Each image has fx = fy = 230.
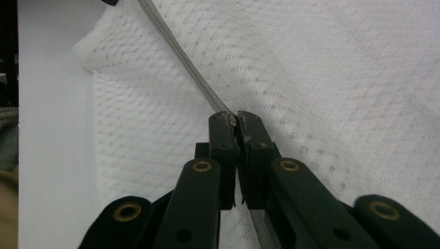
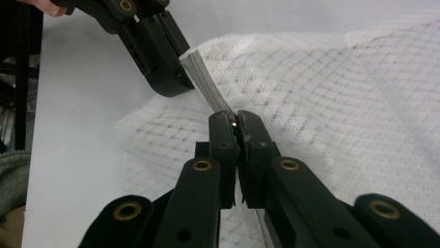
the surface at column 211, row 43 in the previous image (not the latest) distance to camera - 4 inches
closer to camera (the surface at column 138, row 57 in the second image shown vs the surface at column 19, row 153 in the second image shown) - The surface at column 138, row 57 in the second image shown
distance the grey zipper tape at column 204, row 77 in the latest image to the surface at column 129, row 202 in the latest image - 2 inches
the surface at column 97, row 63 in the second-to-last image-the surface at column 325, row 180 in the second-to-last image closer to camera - The surface at column 325, row 180 in the second-to-last image
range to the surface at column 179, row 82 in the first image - 5 inches
